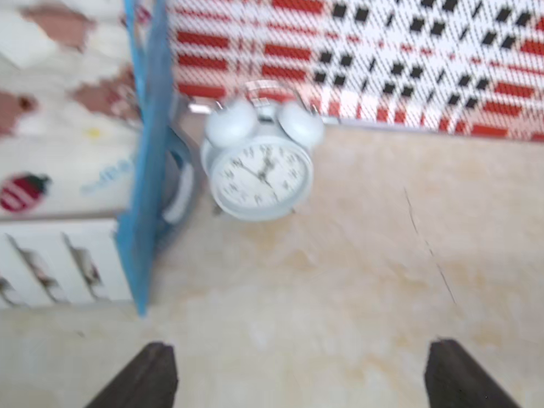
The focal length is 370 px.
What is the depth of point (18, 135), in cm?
29.8
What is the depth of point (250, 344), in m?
0.329
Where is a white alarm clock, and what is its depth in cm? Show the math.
Location: (265, 134)
Edges: (205, 137), (312, 163)
Span in pixels = √((312 − 205)² + (163 − 137)²) = 110 px
True span ≈ 10.5 cm
Depth = focal length × true span ÷ span in pixels = 370 × 10.5 ÷ 110 = 35.3 cm
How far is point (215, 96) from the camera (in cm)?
55.7
